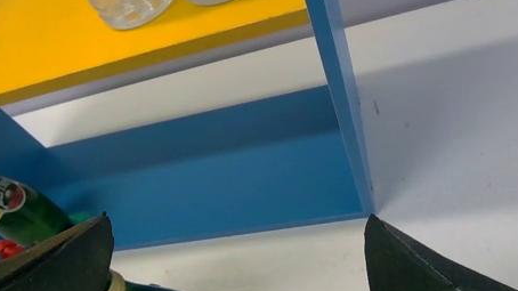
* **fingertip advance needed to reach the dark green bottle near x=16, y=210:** 208 millimetres.
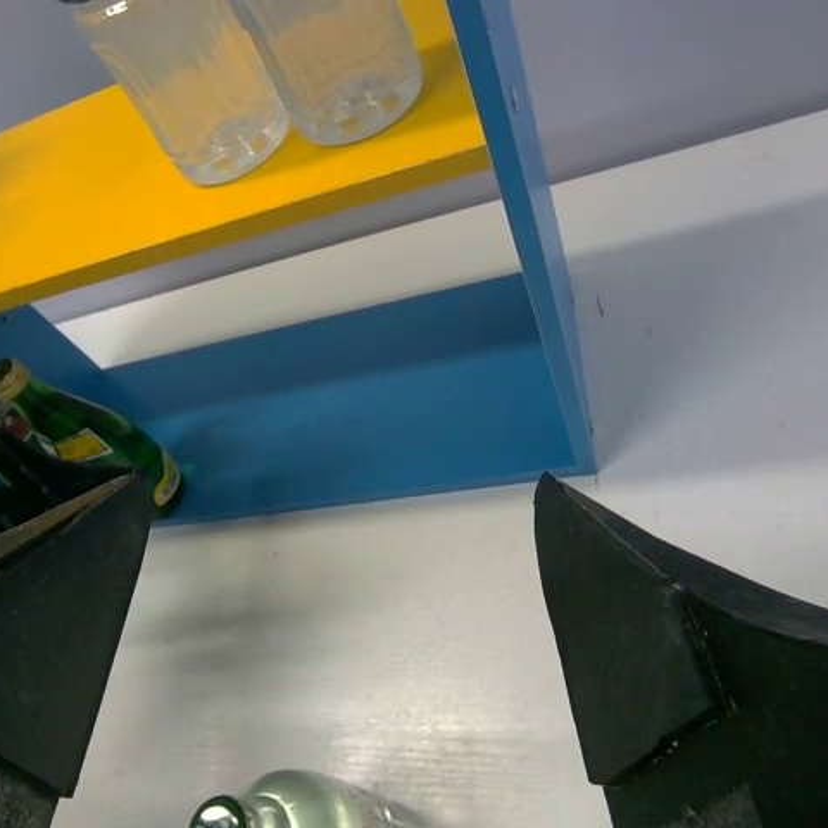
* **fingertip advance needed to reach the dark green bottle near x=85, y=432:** 225 millimetres.
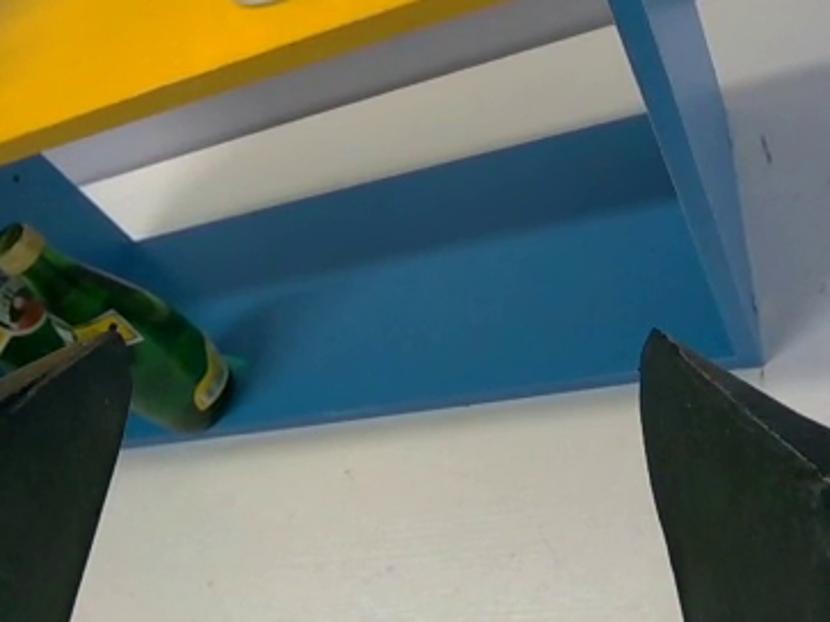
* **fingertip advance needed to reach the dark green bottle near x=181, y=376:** 219 millimetres.
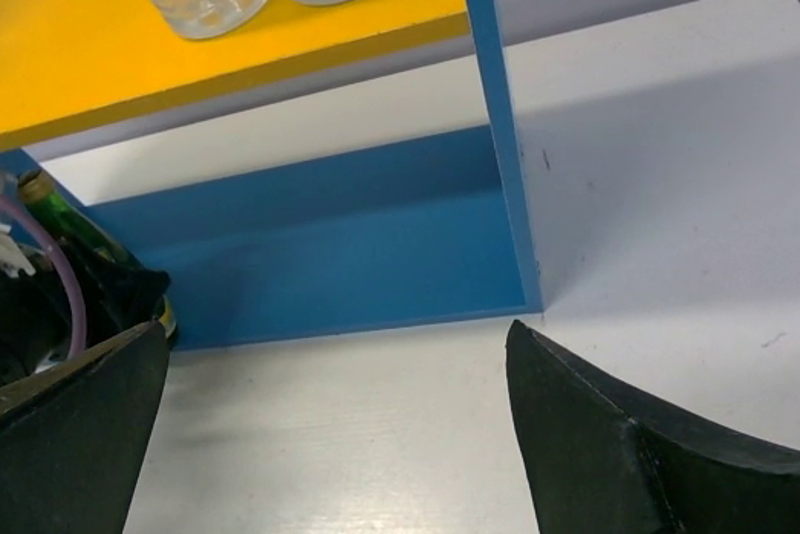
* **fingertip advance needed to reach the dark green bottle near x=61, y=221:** 211 millimetres.
